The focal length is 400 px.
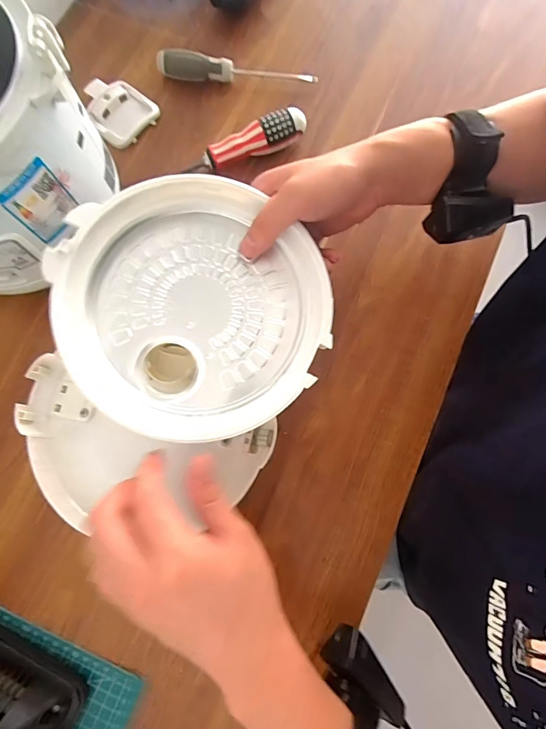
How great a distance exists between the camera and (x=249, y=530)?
0.869 ft

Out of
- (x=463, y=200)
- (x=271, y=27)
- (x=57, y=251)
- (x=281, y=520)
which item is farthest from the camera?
(x=271, y=27)

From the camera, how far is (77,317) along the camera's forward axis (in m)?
0.300

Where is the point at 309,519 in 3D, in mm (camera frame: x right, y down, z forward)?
(34, 145, 374)

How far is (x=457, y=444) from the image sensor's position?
1.060 ft

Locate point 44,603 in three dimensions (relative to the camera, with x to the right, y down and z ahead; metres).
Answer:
(-0.206, 0.215, 0.360)

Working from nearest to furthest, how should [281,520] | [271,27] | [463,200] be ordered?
[463,200], [281,520], [271,27]

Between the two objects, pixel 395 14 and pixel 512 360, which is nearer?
pixel 512 360

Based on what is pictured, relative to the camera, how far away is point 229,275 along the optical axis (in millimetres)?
333

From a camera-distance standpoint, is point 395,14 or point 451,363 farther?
point 395,14

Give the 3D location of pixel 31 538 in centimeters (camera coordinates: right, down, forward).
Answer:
(-22.8, 16.4, 37.7)

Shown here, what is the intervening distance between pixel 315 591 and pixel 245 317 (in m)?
0.256

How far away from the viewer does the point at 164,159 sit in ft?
1.570

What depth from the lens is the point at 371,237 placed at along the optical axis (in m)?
0.432

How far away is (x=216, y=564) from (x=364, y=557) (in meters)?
0.189

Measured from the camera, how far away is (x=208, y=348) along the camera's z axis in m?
0.325

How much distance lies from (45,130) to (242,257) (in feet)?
0.549

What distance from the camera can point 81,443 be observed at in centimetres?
36.1

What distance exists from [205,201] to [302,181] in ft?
0.270

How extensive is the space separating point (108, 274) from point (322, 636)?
1.184 feet

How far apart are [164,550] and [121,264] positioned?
0.220 m

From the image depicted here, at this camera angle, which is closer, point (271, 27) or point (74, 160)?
point (74, 160)

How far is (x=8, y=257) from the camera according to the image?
338 mm
